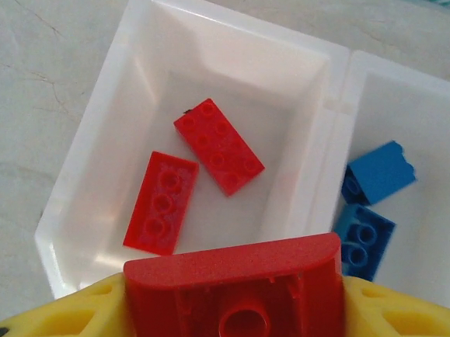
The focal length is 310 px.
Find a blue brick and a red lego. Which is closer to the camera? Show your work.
Blue brick: at (379, 173), depth ~ 20.3 cm
Red lego: at (262, 303), depth ~ 8.1 cm
Comparison: 8.1 < 20.3
Answer: red lego
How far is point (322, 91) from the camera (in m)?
0.16
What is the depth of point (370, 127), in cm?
21.8
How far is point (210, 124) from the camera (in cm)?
21.0
